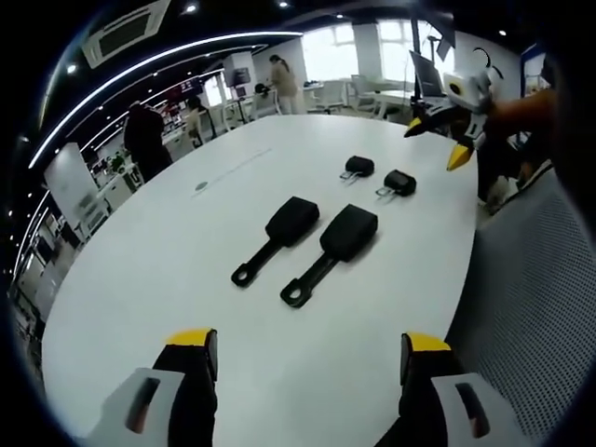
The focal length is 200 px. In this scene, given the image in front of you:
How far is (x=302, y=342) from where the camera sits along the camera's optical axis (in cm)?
18.8

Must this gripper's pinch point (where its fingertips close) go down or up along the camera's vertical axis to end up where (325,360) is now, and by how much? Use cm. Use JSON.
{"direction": "down", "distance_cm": 6.5}

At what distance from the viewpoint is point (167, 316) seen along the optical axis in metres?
0.224

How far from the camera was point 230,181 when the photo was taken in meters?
0.455

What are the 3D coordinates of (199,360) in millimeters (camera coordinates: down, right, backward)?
(55, -49, -67)

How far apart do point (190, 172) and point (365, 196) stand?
59.0 centimetres

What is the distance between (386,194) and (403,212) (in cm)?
5.4

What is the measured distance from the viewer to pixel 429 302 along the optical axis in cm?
19.0

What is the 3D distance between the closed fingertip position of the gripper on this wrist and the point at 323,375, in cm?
9.0

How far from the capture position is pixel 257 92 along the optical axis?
2532 mm

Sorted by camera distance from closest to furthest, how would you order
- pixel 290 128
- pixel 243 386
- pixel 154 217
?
pixel 243 386 < pixel 154 217 < pixel 290 128

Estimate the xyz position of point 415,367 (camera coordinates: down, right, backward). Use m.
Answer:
(0.061, 0.052, -0.069)

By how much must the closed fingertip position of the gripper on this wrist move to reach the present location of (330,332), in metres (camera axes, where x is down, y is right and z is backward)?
(0.041, 0.020, -0.075)

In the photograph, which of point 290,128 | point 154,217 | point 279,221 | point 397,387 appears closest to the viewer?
point 397,387

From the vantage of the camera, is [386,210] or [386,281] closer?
[386,281]

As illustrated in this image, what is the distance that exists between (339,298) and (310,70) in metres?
4.836

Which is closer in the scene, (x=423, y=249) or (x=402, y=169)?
(x=423, y=249)

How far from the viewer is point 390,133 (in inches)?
21.18

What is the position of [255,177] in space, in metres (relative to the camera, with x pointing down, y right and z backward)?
(-0.145, -0.124, -0.441)

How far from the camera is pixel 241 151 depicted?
0.600 metres

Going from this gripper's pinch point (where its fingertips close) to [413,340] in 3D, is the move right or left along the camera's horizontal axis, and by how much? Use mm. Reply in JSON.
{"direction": "right", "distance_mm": 57}

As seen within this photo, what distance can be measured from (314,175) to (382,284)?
0.891 feet

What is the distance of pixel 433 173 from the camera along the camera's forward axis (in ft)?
1.167

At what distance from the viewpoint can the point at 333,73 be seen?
10.101 ft

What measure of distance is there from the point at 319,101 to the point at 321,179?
3520 mm

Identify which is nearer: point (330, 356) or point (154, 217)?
point (330, 356)

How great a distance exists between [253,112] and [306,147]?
290.4 centimetres
